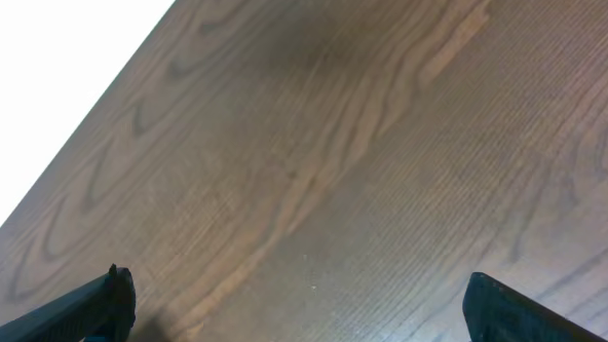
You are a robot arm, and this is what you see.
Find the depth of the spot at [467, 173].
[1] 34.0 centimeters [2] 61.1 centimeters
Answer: [1] 34.0 centimeters
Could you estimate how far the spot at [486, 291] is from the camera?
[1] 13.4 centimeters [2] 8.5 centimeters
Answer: [2] 8.5 centimeters
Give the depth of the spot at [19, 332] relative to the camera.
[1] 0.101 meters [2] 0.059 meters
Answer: [2] 0.059 meters
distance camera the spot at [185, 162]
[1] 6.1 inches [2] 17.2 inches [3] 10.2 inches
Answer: [2] 17.2 inches
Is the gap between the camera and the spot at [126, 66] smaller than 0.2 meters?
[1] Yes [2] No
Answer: [2] No
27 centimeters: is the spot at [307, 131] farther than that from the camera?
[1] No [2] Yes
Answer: [2] Yes
